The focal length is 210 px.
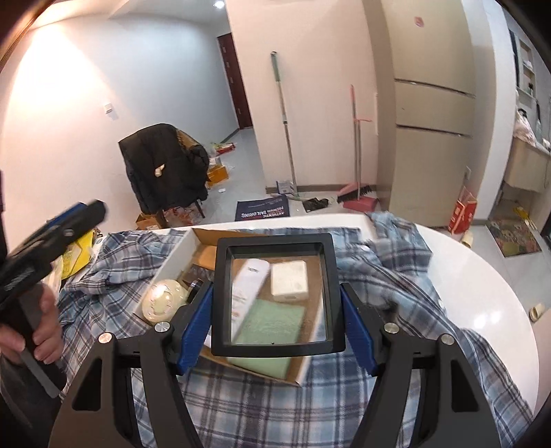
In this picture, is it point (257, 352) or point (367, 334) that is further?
point (257, 352)

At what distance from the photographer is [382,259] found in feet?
0.877

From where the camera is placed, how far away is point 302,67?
111.5 cm

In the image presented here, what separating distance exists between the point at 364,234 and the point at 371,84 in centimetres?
134.4

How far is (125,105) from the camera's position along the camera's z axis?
1.430m

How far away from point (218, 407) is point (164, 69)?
10.014ft

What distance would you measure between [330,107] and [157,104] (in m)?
1.953

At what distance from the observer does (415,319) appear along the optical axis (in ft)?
0.567

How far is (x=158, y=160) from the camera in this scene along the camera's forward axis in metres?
1.253

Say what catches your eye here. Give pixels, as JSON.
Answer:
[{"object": "square black-framed magnifier", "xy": [277, 293]}]

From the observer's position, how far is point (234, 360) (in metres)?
0.203

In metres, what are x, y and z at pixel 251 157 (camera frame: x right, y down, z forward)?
(-0.304, -0.960, 2.669)

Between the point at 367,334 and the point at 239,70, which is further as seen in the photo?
the point at 239,70

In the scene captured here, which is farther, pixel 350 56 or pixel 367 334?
pixel 350 56

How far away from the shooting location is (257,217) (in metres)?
1.641

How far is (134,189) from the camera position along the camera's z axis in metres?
1.319

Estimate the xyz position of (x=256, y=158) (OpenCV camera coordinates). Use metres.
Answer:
(-0.230, -0.923, 2.613)

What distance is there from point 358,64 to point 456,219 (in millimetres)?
1235
